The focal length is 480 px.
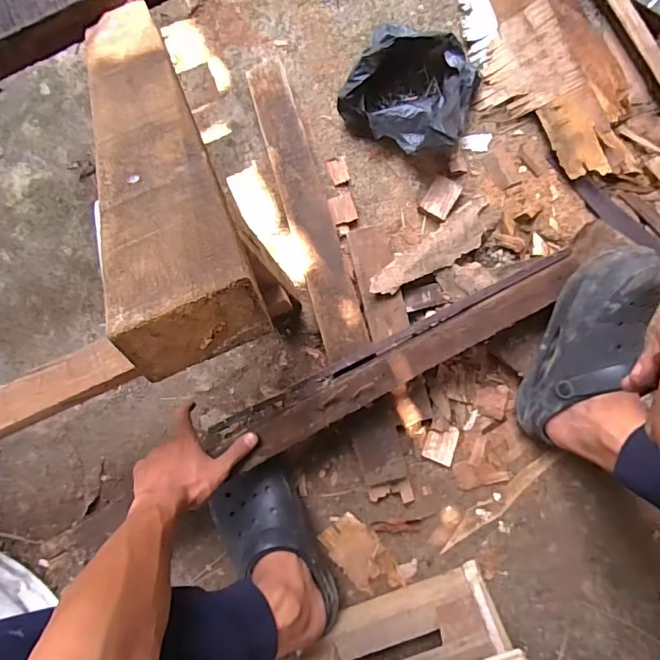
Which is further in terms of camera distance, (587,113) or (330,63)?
(330,63)

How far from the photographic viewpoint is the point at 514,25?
68.0 cm

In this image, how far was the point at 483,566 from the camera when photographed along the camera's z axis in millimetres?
691

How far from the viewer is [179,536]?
699mm

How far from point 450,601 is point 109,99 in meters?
0.658

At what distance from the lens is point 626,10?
0.672 m

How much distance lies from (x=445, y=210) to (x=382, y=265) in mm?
124

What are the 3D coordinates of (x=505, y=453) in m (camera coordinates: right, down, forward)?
(0.247, 0.171, 0.698)

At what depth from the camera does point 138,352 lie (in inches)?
7.37

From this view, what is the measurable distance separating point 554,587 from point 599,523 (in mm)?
107

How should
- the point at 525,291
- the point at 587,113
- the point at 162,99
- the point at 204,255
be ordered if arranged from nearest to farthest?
the point at 204,255, the point at 162,99, the point at 525,291, the point at 587,113

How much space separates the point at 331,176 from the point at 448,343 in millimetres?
307

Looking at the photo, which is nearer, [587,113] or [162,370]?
[162,370]

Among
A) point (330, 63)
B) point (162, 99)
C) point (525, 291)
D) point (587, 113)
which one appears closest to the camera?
point (162, 99)

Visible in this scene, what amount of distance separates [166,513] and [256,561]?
0.182m

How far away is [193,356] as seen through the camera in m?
0.201

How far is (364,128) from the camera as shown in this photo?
0.665 meters

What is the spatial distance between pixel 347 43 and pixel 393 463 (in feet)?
2.049

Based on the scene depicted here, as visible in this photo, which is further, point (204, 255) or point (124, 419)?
point (124, 419)

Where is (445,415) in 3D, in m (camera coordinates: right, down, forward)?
(0.164, 0.121, 0.704)

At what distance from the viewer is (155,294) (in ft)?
0.603

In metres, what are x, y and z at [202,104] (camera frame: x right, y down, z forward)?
(-0.199, -0.352, 0.721)

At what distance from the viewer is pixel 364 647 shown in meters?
0.649
